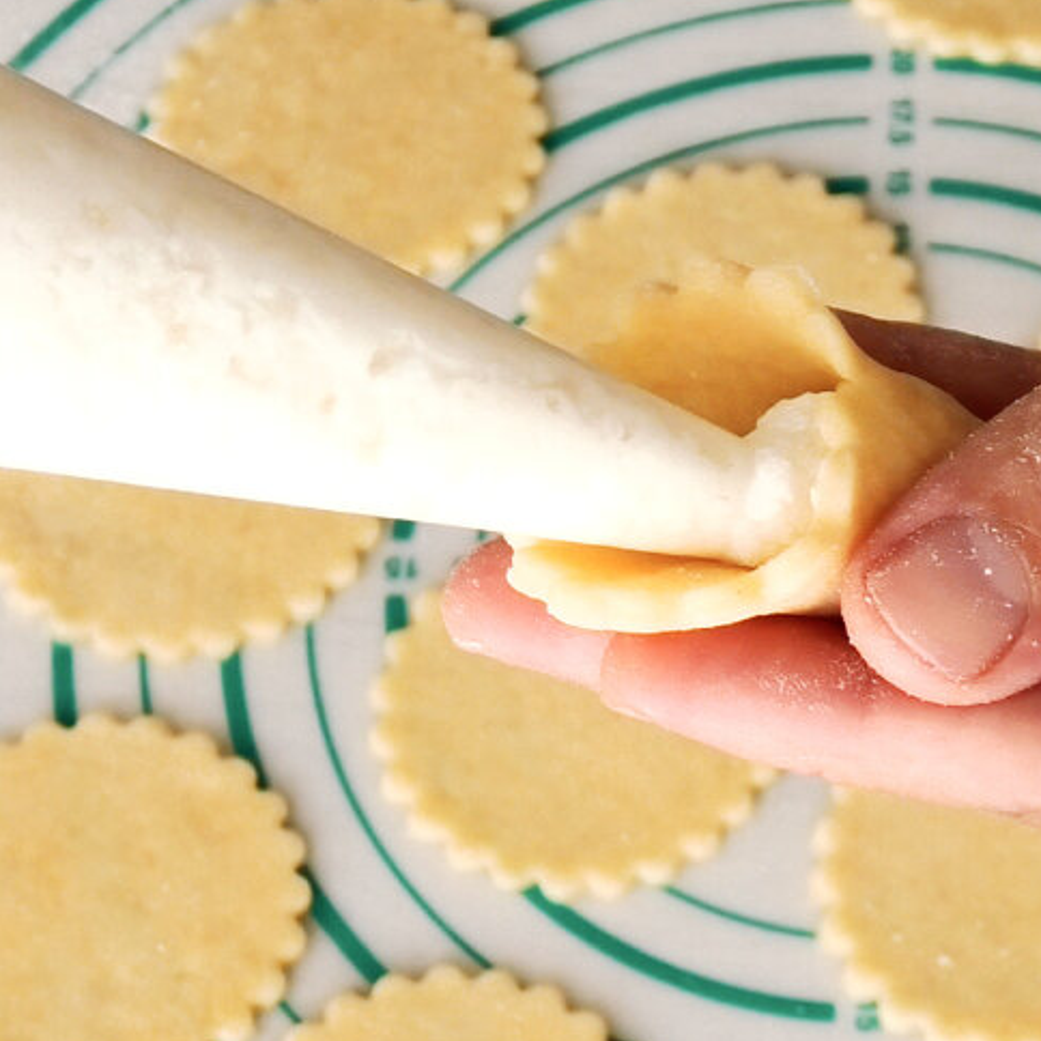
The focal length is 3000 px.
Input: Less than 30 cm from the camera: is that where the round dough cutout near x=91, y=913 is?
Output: no
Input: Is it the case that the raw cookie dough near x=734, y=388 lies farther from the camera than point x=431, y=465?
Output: yes
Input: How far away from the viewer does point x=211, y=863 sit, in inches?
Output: About 18.8 in from the camera.
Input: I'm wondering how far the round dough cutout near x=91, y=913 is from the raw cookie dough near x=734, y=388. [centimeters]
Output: Around 17.1 cm.
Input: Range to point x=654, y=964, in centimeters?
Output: Around 47.6 cm.
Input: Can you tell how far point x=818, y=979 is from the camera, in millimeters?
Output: Estimated at 474 mm.
